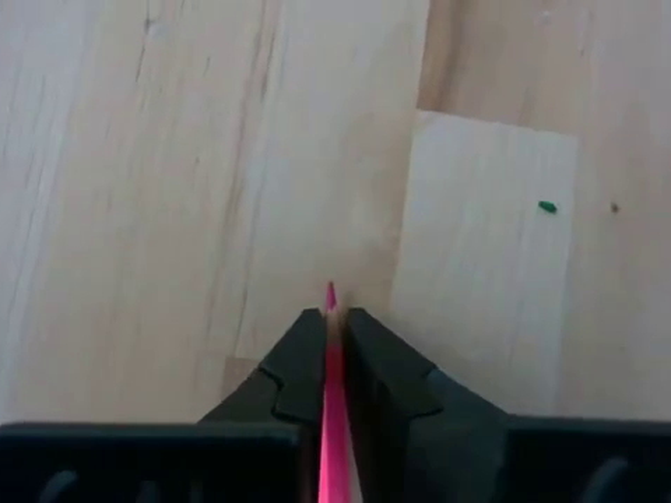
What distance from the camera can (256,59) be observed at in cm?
9.4

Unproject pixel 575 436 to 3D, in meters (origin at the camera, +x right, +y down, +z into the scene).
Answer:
(0.019, 0.015, 0.037)

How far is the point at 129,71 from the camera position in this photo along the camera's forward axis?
0.09 metres

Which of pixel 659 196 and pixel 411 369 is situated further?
pixel 659 196

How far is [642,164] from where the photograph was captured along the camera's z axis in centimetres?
9.9

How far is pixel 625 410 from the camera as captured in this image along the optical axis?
0.09m

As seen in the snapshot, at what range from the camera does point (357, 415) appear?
3.23 inches

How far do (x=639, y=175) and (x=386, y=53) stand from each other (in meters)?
0.06

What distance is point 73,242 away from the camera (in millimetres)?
88

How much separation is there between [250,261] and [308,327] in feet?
0.06

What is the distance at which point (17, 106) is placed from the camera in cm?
8.9

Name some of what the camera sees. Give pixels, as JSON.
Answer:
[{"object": "pink-red pencil", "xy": [332, 418]}]

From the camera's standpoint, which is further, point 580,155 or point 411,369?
point 580,155

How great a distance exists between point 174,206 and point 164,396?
39 millimetres

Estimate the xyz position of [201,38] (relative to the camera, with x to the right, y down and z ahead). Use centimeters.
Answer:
(-2.8, -4.5, 9.3)

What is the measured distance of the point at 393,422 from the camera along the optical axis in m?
0.07
